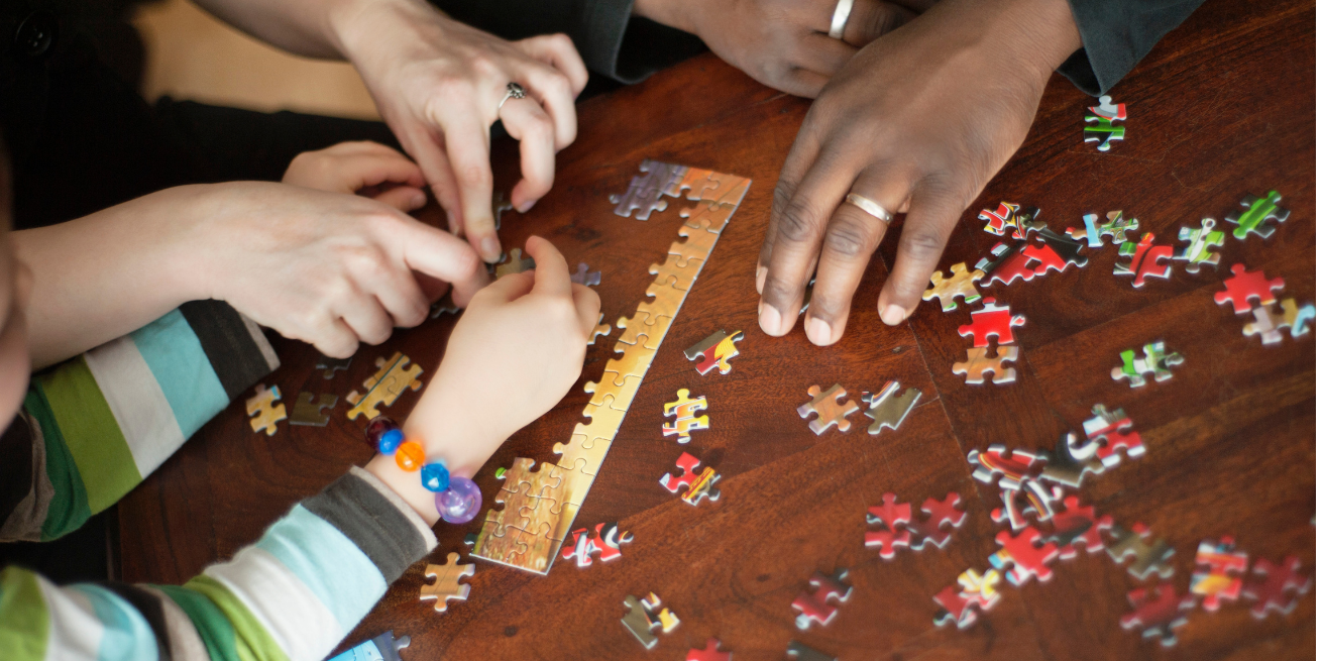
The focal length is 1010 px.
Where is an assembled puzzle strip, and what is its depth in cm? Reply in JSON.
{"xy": [619, 382], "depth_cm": 42.3}
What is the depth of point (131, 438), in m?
0.448
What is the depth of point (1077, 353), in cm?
37.6
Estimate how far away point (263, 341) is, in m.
0.470
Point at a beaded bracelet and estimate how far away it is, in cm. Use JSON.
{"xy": [431, 469], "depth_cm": 39.8}
